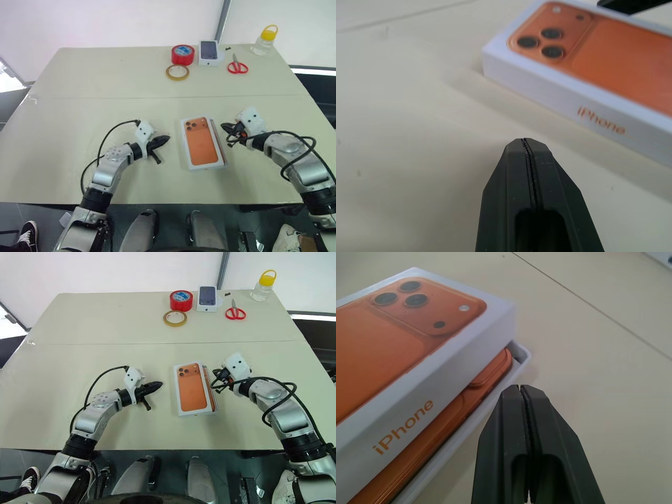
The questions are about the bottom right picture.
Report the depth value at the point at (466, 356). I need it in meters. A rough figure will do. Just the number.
0.11
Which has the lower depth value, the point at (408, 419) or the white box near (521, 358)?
point at (408, 419)
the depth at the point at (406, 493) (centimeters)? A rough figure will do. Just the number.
10
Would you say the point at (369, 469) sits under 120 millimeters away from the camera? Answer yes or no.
yes
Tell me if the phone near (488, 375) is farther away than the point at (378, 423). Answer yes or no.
yes
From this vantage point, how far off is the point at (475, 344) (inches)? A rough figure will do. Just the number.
5
